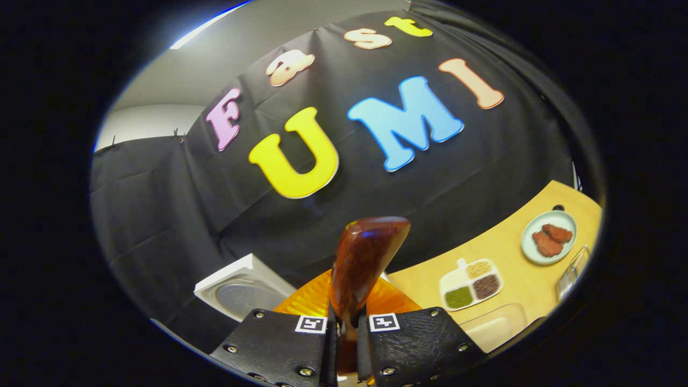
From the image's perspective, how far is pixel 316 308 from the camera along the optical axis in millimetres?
78

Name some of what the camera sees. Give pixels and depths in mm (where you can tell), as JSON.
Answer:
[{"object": "round plate", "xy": [549, 237]}, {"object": "wooden spoon", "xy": [362, 268], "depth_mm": 66}, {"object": "divided dish", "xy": [470, 291], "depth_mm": 276}]

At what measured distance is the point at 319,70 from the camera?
536mm

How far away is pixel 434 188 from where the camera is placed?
1.751ft

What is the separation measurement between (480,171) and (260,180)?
857mm

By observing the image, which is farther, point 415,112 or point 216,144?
point 216,144

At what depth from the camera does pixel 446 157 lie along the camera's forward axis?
0.504m

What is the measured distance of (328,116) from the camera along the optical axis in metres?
0.566

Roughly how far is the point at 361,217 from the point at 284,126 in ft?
1.631

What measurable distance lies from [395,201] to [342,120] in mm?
374

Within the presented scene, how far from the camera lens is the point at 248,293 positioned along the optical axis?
25.0cm

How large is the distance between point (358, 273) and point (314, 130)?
60.2 centimetres

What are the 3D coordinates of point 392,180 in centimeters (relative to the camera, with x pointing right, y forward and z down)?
(15.6, 56.2, -6.1)

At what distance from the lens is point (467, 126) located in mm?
457

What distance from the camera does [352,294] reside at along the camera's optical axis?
7.1cm

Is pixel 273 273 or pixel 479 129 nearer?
pixel 273 273

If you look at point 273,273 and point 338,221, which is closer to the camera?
point 273,273

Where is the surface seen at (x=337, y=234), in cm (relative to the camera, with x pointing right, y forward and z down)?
(-3.0, 63.1, 15.8)
